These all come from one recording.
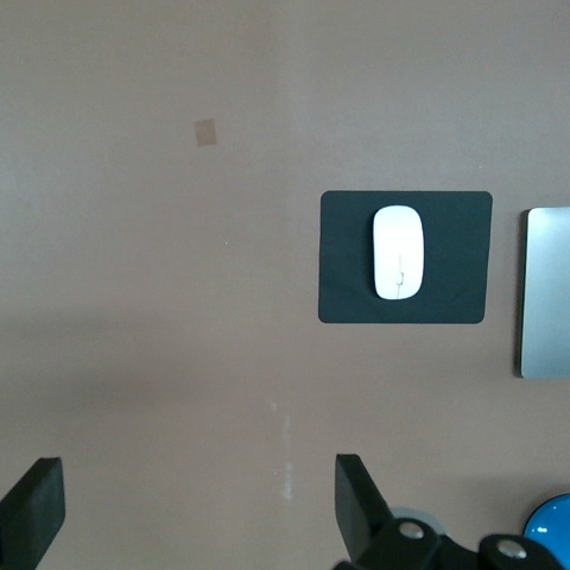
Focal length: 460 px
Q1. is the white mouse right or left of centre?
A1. right

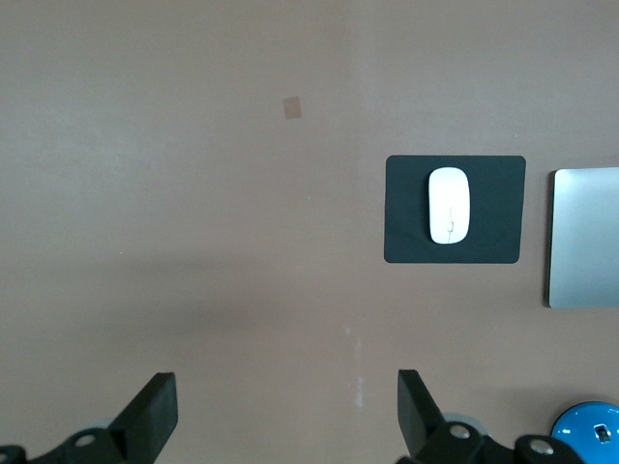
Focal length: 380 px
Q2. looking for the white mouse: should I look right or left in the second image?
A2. right

